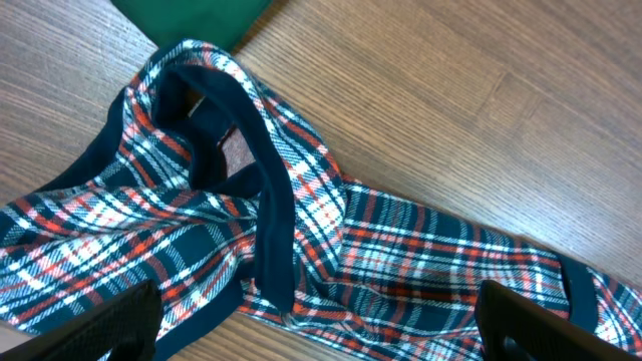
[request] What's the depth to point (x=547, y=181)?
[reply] around 25.7 centimeters
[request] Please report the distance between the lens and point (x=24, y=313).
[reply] around 18.1 centimeters
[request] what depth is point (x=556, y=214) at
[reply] around 26.4 centimeters
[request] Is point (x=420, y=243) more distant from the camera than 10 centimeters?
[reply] yes
